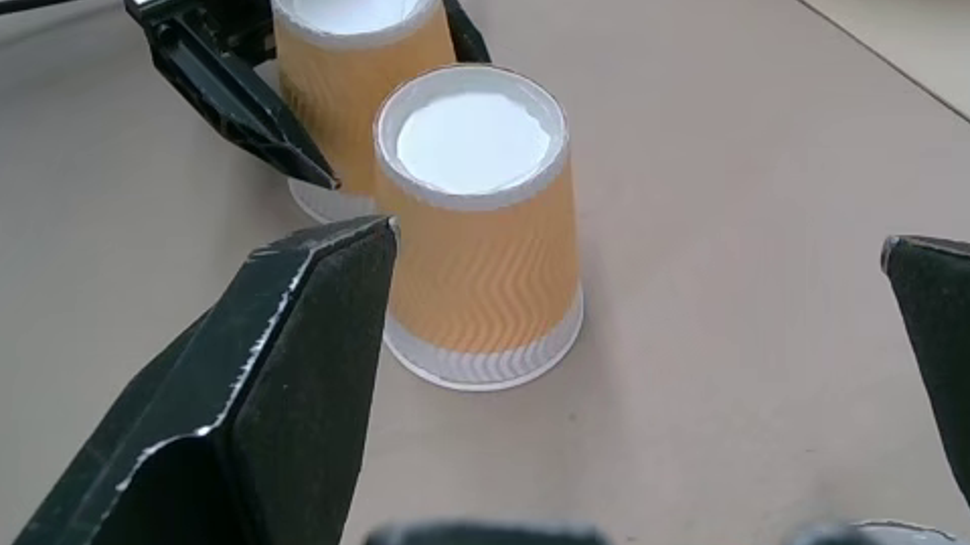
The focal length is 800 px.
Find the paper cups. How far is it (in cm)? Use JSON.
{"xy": [470, 227], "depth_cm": 21.3}
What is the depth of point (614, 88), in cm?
35.9
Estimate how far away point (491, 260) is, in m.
0.22
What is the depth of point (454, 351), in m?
0.25
